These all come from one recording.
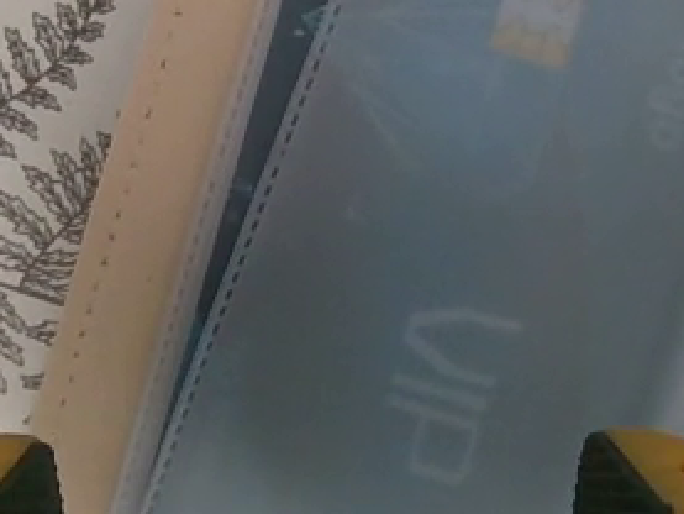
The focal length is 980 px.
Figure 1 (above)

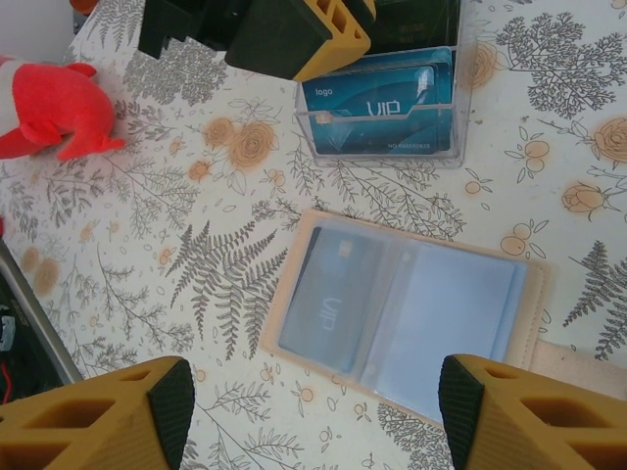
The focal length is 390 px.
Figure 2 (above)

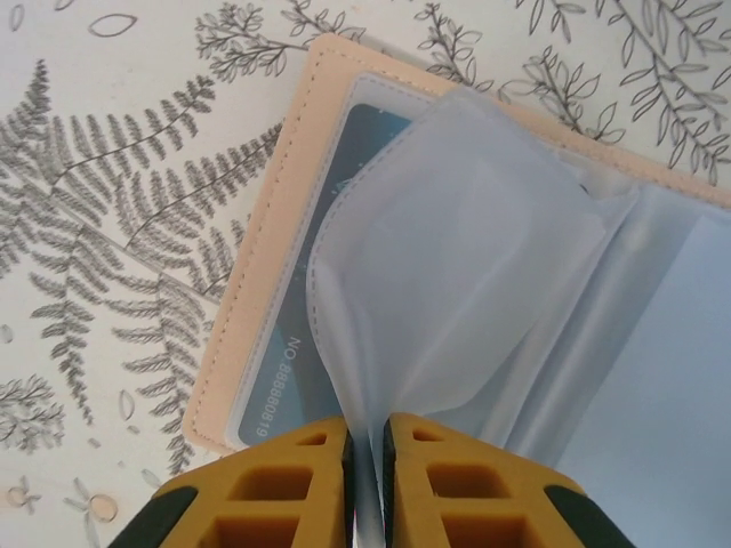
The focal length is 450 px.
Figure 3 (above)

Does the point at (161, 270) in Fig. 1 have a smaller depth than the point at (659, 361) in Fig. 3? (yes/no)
No.
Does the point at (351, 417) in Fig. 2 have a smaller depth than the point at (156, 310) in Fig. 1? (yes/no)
No.
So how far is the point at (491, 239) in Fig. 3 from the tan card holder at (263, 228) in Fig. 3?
5.5 centimeters.
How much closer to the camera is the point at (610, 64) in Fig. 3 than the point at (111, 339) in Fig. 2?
24.0 centimeters.
